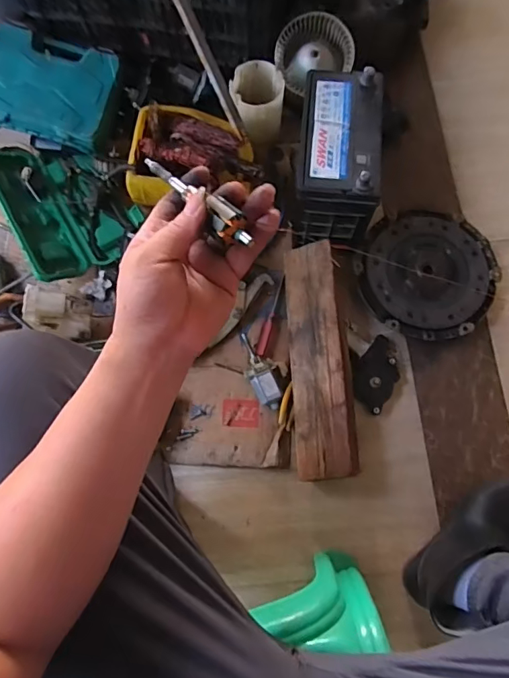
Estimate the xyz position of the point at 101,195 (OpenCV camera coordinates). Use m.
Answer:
(-0.291, -0.274, 0.881)

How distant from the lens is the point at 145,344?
306mm

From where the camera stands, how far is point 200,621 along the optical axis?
37.1 centimetres

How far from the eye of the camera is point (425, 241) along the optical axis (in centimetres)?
84.7

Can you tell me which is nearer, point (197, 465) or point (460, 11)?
point (197, 465)

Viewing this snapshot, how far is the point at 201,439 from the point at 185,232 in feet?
1.760

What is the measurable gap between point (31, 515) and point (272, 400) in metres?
0.505

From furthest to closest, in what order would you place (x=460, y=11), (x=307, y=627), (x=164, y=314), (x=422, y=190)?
1. (x=460, y=11)
2. (x=422, y=190)
3. (x=307, y=627)
4. (x=164, y=314)

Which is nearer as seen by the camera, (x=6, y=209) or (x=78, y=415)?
(x=78, y=415)

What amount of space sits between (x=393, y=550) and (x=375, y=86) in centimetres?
74.3

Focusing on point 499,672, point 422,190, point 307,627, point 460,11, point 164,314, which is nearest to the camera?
point 164,314

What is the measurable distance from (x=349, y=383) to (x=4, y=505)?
56.0cm

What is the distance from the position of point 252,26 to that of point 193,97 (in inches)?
7.61

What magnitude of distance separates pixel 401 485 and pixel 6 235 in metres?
0.866

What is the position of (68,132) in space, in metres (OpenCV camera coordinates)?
(-0.344, -0.383, 0.857)

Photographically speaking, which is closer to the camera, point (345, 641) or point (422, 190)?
point (345, 641)

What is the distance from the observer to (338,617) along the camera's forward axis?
0.542 meters

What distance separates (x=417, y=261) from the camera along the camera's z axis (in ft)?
2.735

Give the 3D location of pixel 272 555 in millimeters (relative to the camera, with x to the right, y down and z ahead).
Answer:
(29, 346, 738)

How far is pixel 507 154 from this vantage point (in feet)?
3.233

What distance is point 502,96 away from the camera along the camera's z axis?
101.8 cm

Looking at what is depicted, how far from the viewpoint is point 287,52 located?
898mm

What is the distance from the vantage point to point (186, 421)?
0.793 metres
